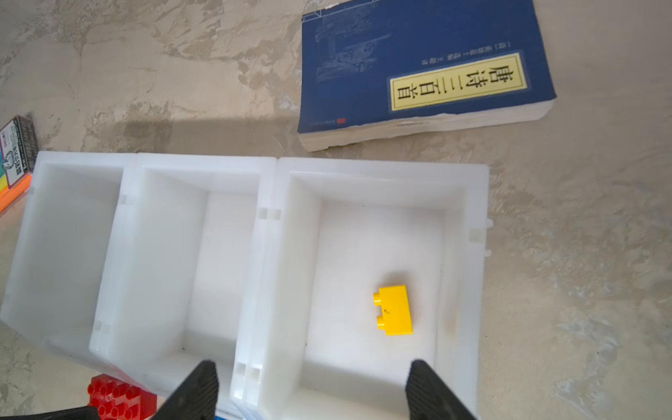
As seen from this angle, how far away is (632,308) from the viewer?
0.656 ft

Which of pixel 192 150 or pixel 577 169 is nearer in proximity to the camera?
pixel 577 169

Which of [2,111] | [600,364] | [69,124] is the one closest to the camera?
[600,364]

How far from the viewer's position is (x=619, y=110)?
220 mm

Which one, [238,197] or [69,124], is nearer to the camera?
[238,197]

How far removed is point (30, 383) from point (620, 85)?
619 millimetres

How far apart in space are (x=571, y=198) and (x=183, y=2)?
437 mm

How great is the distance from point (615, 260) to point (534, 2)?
19.0 centimetres

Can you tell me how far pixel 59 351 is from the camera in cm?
25.0

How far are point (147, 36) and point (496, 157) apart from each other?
41.1 centimetres

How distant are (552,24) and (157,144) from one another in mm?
381

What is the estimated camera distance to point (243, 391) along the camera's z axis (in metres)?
0.168

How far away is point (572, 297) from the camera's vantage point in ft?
0.681

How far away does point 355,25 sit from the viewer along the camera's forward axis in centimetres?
26.9

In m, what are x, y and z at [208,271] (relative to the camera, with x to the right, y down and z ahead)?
(-0.123, 0.056, 0.271)

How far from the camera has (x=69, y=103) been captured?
0.367 meters

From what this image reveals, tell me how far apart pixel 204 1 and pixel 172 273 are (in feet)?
0.970

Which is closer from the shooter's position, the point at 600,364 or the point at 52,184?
the point at 600,364

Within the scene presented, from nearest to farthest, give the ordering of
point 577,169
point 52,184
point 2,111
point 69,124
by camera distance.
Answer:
point 577,169, point 52,184, point 69,124, point 2,111

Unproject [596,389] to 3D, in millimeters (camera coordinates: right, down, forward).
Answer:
(163, 106, 197)

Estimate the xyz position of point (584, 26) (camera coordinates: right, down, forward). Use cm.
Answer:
(18.3, -12.7, 23.5)

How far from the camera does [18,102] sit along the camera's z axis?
15.60 inches

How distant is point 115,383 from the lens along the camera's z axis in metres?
0.256
